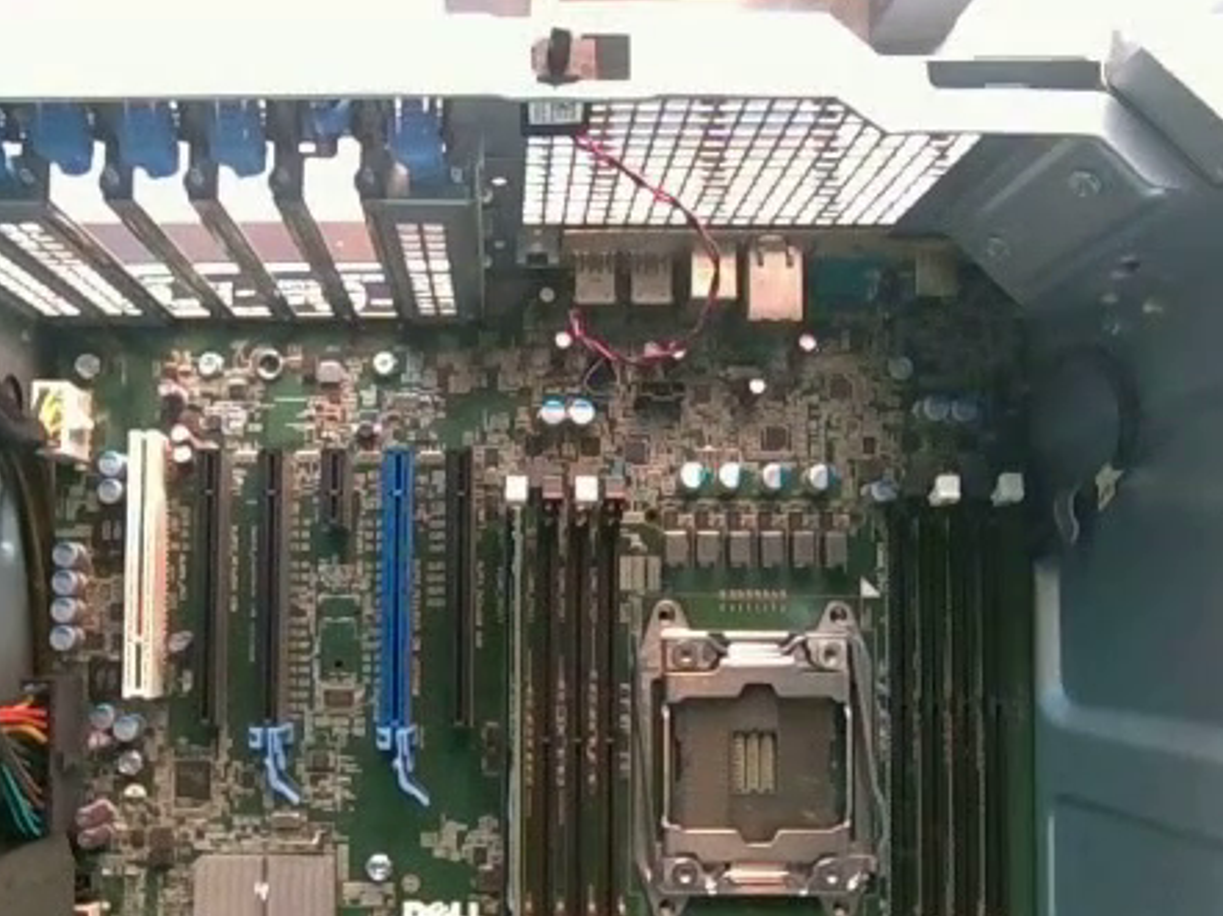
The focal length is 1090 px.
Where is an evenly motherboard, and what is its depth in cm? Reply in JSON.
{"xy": [540, 660], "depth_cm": 35.5}
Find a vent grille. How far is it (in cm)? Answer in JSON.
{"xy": [748, 161], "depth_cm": 28.0}
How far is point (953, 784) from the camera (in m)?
0.349
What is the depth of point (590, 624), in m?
0.355
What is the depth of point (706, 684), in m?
0.347
